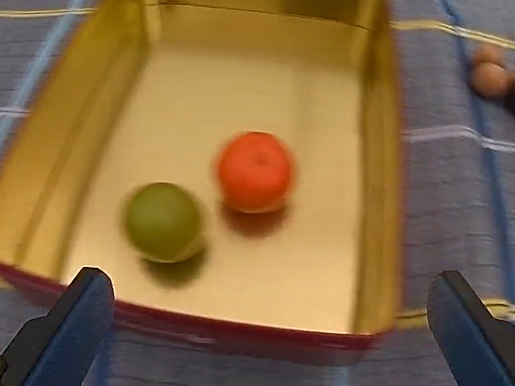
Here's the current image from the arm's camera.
Sweeping the tangerine at (252, 168) closer to the green fruit at (161, 214): fingers go on which side of the tangerine at (252, 168), left or right, in the camera view? -> right
Which sideways nudge to the green fruit at (161, 214) is the risky one with the tangerine at (252, 168) nearby, left or right from the camera's view? -> right
